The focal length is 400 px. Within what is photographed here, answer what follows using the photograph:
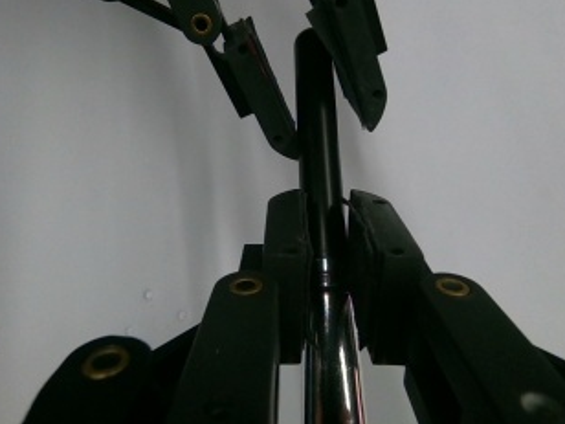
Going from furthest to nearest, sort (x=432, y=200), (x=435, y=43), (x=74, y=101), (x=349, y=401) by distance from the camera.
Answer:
(x=435, y=43), (x=432, y=200), (x=74, y=101), (x=349, y=401)

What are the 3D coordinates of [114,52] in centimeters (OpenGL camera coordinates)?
(-7.7, 7.3, -18.4)

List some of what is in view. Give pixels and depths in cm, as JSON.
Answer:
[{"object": "slim black pen-like rod", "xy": [321, 127], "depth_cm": 10.1}]

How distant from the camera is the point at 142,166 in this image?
17.1 centimetres

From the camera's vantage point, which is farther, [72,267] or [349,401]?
[72,267]

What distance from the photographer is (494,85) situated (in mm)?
224

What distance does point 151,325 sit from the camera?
155 mm

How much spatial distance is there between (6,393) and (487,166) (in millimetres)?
231

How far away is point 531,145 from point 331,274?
0.187 meters

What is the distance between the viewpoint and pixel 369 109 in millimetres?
121

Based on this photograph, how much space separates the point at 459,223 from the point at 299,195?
0.423ft

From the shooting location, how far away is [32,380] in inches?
5.60

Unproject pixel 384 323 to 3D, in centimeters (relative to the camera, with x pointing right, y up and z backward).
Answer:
(1.9, -2.1, -7.3)

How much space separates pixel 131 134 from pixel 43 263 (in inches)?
2.46

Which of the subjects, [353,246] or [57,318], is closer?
[353,246]

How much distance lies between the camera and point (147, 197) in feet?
0.551

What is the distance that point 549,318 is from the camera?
7.37 inches

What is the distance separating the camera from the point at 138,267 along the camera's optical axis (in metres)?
0.160
